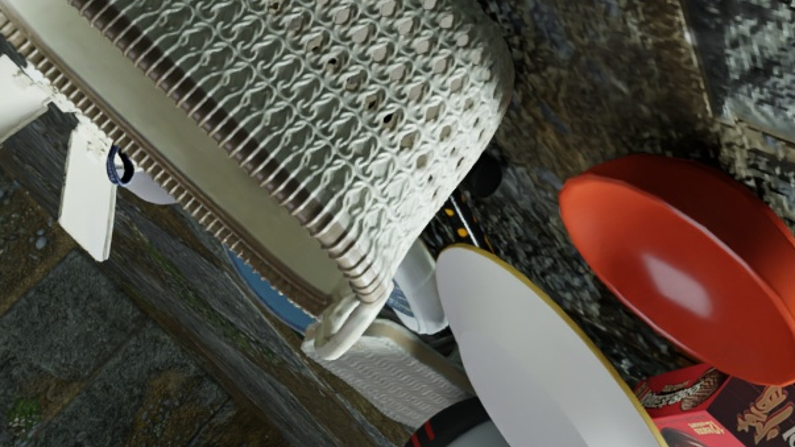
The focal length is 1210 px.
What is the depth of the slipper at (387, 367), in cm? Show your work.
Edges: (314, 325), (435, 414)
True size across the line of sight ≈ 12.2 cm
Size in the image = √((435 − 314)² + (414 − 325)²) = 150 px
Depth = focal length × true size ÷ size in the image = 1210 × 12.2 ÷ 150 = 98.4 cm
